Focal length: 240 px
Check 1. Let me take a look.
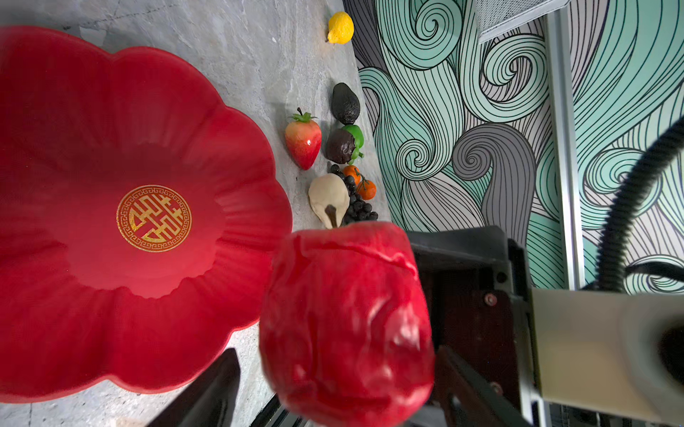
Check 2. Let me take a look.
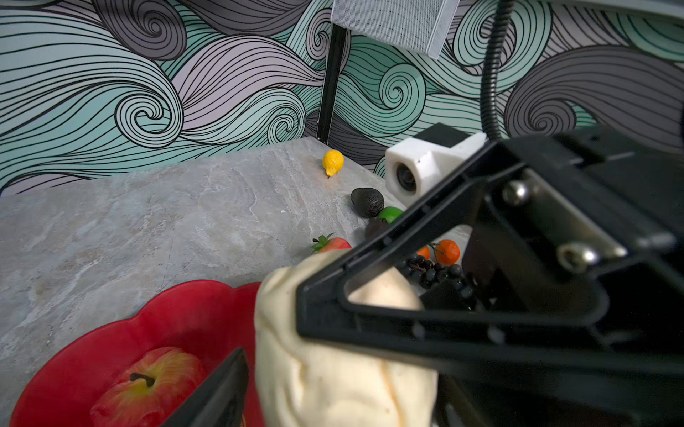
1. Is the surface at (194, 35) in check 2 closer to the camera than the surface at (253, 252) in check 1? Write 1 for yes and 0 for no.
0
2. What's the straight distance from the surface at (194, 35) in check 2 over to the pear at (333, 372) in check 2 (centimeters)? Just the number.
61.2
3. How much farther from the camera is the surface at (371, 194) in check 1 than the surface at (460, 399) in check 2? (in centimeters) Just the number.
46.9
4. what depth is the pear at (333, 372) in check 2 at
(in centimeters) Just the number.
6.1
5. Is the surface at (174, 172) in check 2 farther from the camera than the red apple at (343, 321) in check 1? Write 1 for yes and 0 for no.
1
